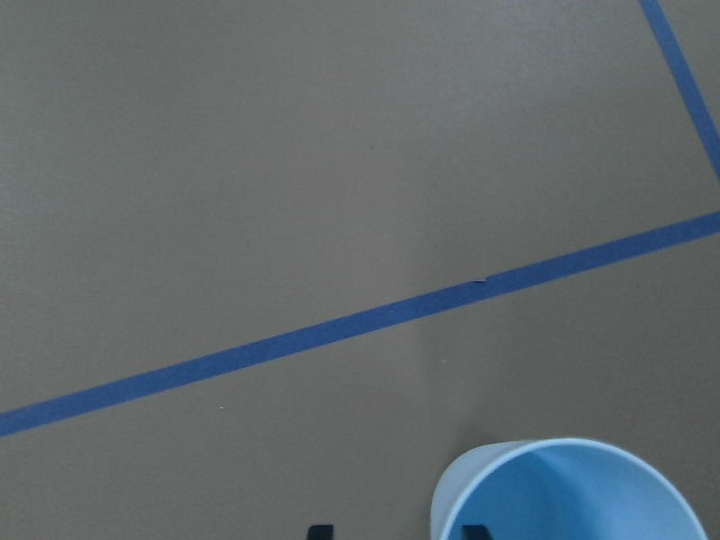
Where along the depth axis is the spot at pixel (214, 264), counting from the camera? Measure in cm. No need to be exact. around 25 cm
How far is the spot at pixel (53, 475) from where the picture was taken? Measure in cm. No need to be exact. around 23 cm
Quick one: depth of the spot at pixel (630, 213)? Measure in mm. around 253 mm
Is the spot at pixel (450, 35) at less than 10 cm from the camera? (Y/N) N
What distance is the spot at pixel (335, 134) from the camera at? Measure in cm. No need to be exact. around 26 cm
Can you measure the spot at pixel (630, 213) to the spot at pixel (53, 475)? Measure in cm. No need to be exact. around 29 cm
